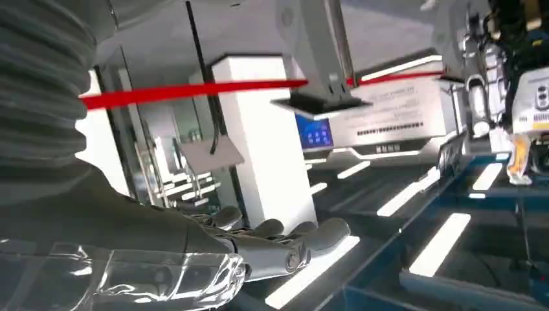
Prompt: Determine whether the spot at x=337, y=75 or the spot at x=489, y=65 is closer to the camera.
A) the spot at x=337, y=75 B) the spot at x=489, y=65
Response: A

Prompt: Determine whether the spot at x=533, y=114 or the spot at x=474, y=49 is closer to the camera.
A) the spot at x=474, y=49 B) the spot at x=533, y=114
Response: B

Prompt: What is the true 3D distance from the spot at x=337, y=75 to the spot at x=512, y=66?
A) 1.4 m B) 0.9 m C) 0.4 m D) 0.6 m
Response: A

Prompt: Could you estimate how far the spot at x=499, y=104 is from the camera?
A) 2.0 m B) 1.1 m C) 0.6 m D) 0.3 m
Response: A

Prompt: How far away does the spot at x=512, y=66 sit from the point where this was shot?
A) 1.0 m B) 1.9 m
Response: B

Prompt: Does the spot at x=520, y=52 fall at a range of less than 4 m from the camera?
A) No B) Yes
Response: B

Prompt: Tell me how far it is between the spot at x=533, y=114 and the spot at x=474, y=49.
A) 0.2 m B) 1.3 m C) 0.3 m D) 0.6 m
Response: D

